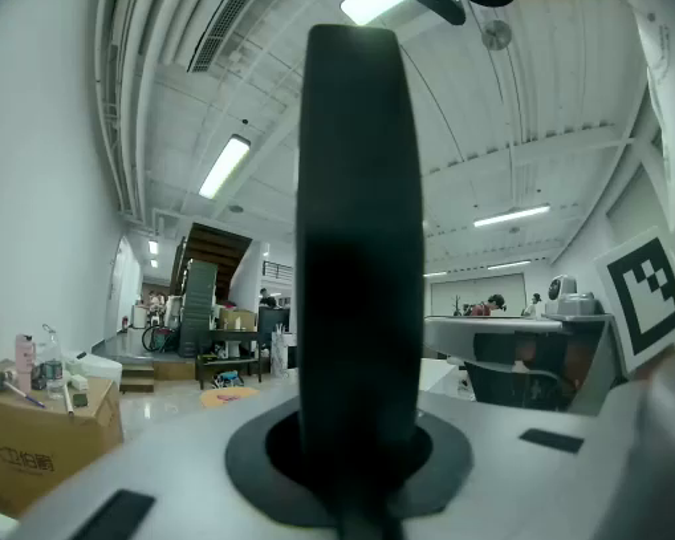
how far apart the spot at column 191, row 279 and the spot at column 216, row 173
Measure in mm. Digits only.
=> 2052
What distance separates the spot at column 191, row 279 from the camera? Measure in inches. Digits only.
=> 116.7
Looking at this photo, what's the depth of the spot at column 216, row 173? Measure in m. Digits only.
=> 1.794
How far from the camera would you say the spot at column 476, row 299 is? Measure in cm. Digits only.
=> 436.3
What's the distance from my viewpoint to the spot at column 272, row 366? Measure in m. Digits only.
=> 3.404
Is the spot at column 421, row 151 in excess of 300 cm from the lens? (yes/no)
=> no
